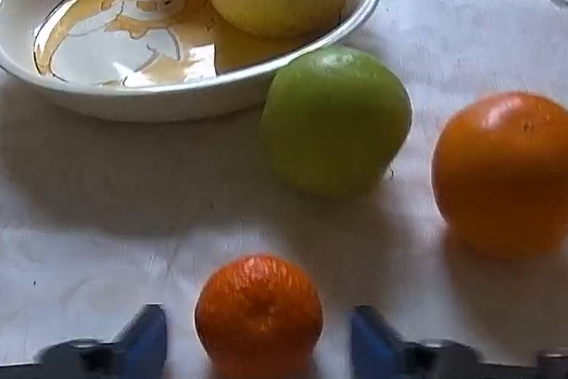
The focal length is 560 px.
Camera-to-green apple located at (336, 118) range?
about 0.176 m
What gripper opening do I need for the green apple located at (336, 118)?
about 0.048 m
